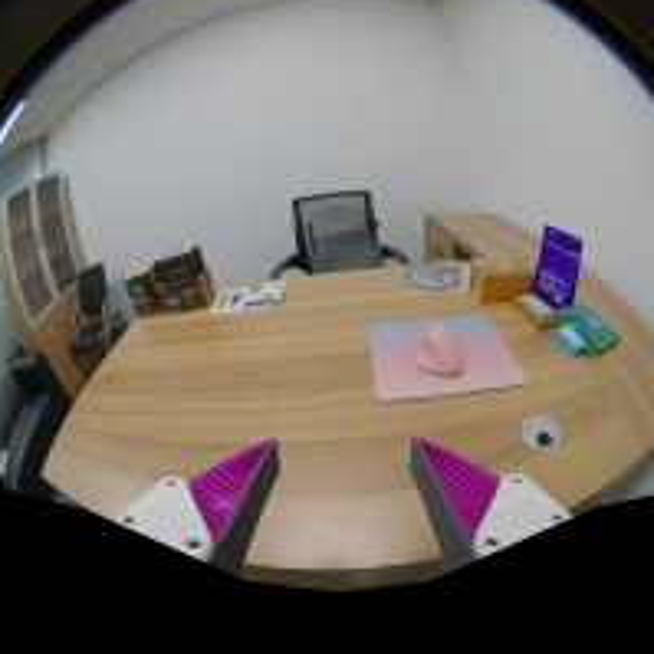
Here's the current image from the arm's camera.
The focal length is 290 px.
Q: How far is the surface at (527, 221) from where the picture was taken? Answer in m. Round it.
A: 1.13 m
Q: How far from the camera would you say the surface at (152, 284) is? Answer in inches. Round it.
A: 30 in
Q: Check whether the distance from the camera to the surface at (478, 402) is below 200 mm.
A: no
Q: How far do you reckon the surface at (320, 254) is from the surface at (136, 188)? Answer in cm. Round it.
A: 166 cm
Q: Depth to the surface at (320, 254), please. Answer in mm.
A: 1343 mm
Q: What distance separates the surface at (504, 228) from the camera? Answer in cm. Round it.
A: 115 cm
